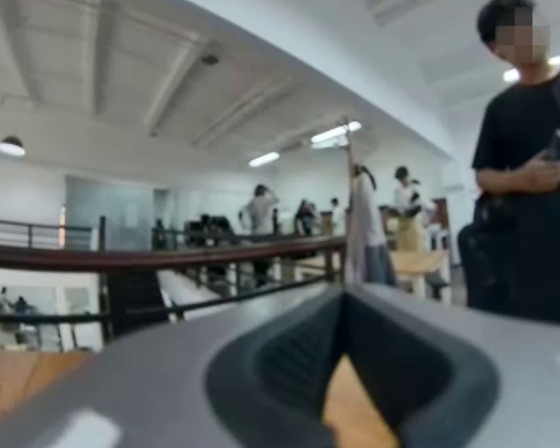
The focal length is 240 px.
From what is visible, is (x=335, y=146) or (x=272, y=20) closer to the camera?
(x=272, y=20)

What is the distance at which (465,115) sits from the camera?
333.9 cm

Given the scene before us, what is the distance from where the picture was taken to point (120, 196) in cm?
552.0

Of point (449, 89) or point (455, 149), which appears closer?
point (449, 89)

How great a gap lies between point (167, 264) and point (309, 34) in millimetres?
1621

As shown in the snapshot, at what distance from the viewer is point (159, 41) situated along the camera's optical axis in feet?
8.837

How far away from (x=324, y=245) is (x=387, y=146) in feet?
13.226

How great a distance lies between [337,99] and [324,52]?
1.400ft

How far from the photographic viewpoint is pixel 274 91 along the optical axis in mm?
3559

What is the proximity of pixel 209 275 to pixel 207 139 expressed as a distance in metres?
3.177

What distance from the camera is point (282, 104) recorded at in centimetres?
409.6

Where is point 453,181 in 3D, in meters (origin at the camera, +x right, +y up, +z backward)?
(3.124, 0.651, -3.630)

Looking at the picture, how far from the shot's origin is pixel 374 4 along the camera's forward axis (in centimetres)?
187.1

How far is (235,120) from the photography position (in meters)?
4.578

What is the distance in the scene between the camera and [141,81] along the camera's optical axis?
3.608 metres

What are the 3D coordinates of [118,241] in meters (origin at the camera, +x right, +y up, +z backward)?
(-3.709, -0.531, -5.493)

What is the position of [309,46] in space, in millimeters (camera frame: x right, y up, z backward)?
(151, 1184, -1344)

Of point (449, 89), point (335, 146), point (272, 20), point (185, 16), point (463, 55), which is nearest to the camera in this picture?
point (185, 16)

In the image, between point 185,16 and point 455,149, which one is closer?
point 185,16

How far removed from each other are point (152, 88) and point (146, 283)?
13.064ft

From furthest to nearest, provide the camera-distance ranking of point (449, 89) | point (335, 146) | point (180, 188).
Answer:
point (180, 188), point (335, 146), point (449, 89)

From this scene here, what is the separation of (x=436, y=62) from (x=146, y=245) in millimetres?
7075

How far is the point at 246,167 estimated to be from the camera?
6193 millimetres
